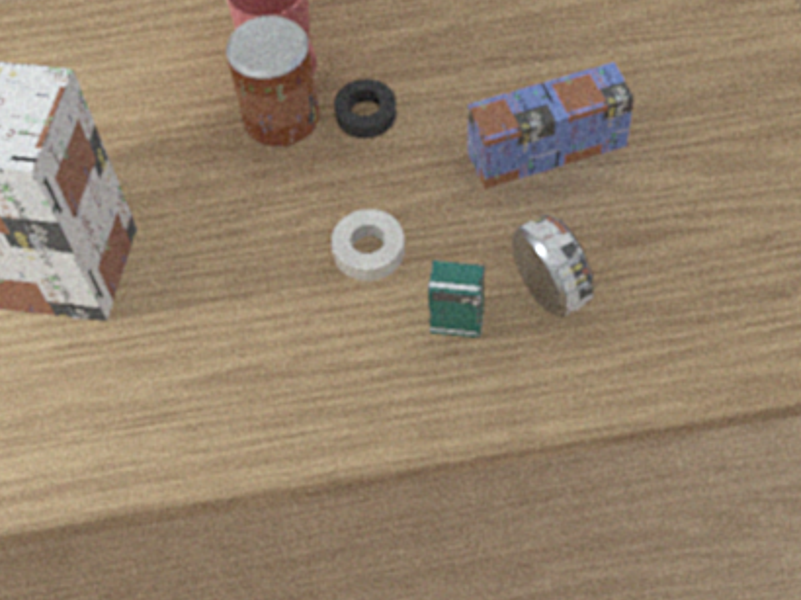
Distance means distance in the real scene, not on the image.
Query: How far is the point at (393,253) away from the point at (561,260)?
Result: roughly 16.4 cm
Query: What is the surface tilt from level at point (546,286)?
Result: roughly 89°
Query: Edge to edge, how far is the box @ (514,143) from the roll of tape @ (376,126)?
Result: roughly 8.0 cm
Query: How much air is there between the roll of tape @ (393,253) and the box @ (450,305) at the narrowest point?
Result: roughly 5.0 cm
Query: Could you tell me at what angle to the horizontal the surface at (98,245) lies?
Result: roughly 90°
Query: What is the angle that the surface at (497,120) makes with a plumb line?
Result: roughly 90°
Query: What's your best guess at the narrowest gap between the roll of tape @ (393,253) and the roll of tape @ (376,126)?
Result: roughly 9.6 cm
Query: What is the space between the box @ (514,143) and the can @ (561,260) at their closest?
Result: roughly 8.0 cm
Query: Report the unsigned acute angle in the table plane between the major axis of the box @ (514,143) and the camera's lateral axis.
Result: roughly 19°
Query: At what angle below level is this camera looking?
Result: roughly 59°
